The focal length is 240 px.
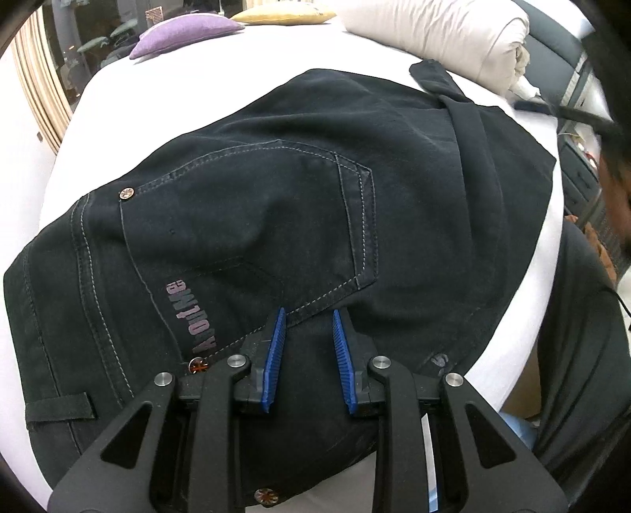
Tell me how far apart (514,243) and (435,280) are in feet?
0.313

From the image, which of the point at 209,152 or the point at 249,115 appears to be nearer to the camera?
the point at 209,152

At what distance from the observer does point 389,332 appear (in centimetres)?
11.4

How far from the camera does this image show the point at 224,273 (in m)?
0.113

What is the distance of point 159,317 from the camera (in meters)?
0.097

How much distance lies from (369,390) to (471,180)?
0.178 meters

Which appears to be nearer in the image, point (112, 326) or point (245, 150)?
point (112, 326)

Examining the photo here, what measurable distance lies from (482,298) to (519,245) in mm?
71

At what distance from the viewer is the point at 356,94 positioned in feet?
0.627

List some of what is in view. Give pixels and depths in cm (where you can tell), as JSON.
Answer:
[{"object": "white bed", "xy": [196, 79], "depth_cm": 29.2}, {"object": "purple cushion", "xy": [185, 31]}, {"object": "yellow cushion", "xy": [284, 15]}, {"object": "rolled beige duvet", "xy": [445, 35]}]

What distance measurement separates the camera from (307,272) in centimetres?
11.9

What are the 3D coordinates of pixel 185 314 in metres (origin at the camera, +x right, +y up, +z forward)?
(-0.057, -0.027, 0.100)

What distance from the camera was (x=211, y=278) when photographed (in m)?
0.111

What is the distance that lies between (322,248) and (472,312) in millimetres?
99

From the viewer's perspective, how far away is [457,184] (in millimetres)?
146

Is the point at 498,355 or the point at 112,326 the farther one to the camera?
the point at 498,355

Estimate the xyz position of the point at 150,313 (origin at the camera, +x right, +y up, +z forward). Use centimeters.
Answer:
(-7.6, -2.8, 9.6)

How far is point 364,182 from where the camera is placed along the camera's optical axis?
141 mm
